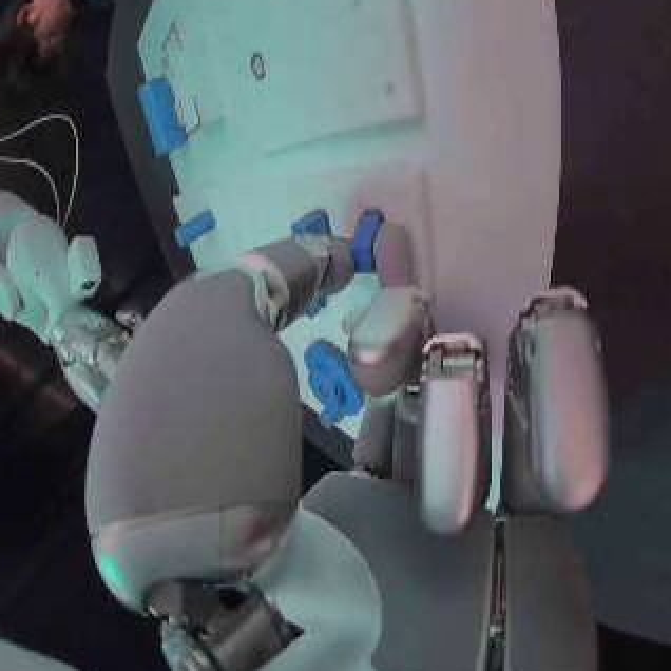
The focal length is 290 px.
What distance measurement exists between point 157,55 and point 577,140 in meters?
0.359

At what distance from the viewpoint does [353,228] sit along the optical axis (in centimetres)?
14.1

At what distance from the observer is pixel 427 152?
0.334 ft

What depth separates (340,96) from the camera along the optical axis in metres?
0.106

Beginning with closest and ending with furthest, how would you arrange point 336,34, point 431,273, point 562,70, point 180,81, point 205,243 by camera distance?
point 562,70 < point 336,34 < point 431,273 < point 180,81 < point 205,243

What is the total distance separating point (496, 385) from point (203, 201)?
0.285 m

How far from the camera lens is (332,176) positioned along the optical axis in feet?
0.446

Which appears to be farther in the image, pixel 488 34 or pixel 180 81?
pixel 180 81

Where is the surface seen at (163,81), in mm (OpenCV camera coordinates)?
(-166, -191, 199)

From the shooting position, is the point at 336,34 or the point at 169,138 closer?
the point at 336,34

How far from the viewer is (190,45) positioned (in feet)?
0.483

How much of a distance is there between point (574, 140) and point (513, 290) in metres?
0.054

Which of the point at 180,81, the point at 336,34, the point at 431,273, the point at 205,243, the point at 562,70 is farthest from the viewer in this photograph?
the point at 205,243

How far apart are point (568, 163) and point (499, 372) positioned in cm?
8.4

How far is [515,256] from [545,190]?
25 millimetres

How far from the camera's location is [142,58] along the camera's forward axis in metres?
0.237

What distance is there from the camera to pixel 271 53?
0.379 feet

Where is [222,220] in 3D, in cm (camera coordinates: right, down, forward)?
(-10.7, -8.6, 24.8)

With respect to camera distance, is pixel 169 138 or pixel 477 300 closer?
pixel 477 300

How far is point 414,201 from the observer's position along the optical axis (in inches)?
4.42

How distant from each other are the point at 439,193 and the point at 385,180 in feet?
0.081

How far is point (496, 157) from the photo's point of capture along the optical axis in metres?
0.085

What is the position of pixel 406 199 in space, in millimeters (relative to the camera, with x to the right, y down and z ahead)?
(30, -47, 114)
